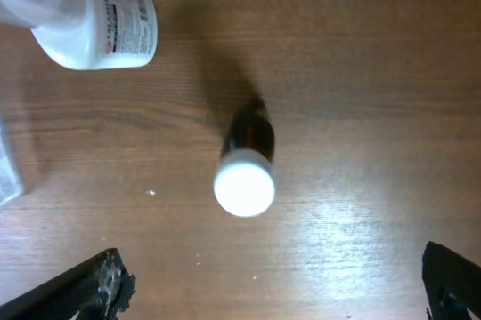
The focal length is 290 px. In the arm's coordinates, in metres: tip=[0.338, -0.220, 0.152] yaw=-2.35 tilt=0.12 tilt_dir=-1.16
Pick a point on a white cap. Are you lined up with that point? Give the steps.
White cap: pixel (244, 183)
Spot straight below the gripper: (256, 201)
Gap right in the picture ≈ -0.006 m
Gap up in the picture ≈ 0.010 m
Picture right, in the arm's axes = (cos(yaw), sin(yaw)) = (cos(-2.35), sin(-2.35)) = (-0.703, -0.711)
Picture up, in the arm's axes = (-sin(yaw), cos(yaw)) = (0.711, -0.703)
Move = gap right · picture right + gap up · picture up = -0.006 · (-0.703, -0.711) + 0.010 · (0.711, -0.703) = (0.011, -0.003) m
New position = tip + move = (0.338, -0.220) + (0.011, -0.003) = (0.349, -0.223) m
Length of the move = √(0.011² + (-0.003)²) = 0.011 m
Lined up (within 0.02 m)? 0.011 < 0.02, so yes
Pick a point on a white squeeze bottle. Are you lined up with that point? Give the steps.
White squeeze bottle: pixel (94, 34)
Spot straight below the gripper: (256, 201)
Gap right in the picture ≈ -0.074 m
Gap up in the picture ≈ 0.077 m
Picture right, in the arm's axes = (cos(yaw), sin(yaw)) = (cos(-2.35), sin(-2.35)) = (-0.703, -0.711)
Picture up, in the arm's axes = (-sin(yaw), cos(yaw)) = (0.711, -0.703)
Move = gap right · picture right + gap up · picture up = -0.074 · (-0.703, -0.711) + 0.077 · (0.711, -0.703) = (0.107, -0.002) m
New position = tip + move = (0.338, -0.220) + (0.107, -0.002) = (0.445, -0.222) m
Length of the move = √(0.107² + (-0.002)²) = 0.107 m
Lined up (within 0.02 m)? 0.107 ≥ 0.02, so no
